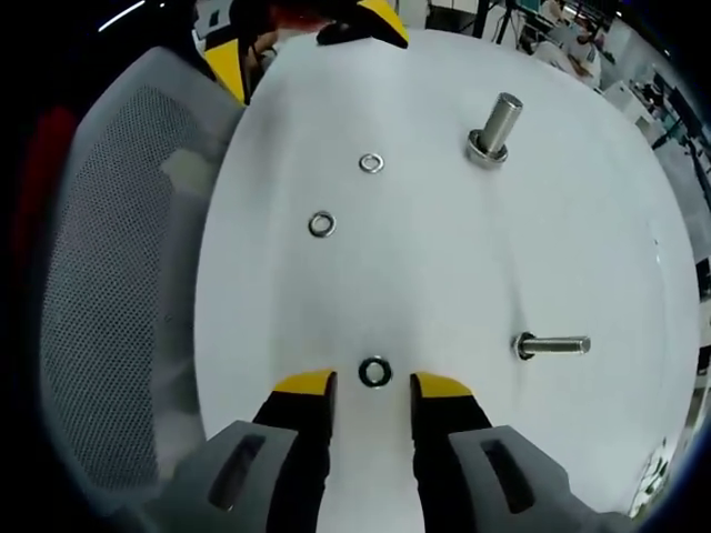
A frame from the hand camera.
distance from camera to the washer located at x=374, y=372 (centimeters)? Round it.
13 centimeters
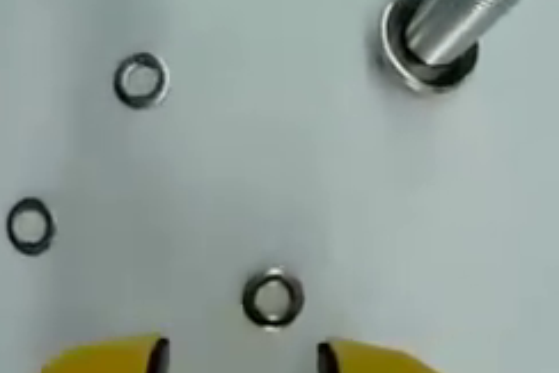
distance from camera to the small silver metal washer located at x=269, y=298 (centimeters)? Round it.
15 centimeters
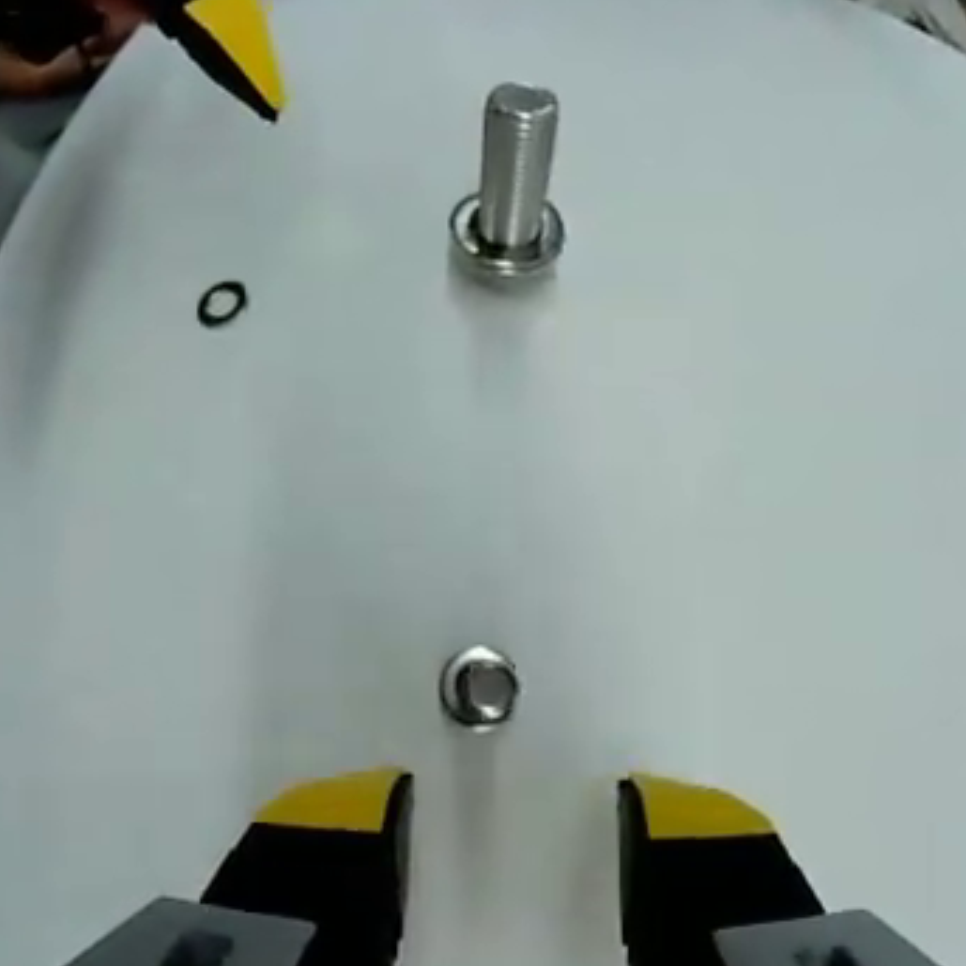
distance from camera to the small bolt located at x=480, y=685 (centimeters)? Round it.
15 centimeters
